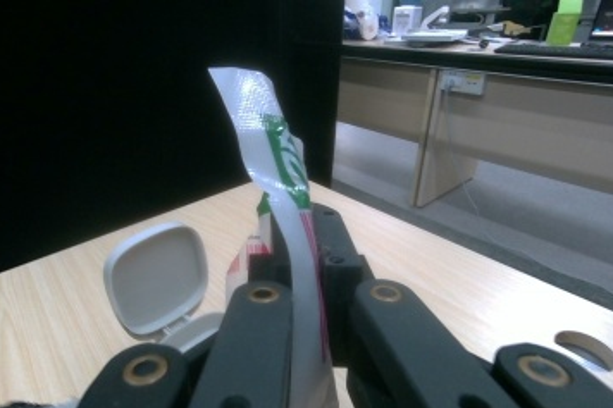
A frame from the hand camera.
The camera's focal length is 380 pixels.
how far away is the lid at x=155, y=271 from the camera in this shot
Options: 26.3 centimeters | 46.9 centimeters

26.3 centimeters

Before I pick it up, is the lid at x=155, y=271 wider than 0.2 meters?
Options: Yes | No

No

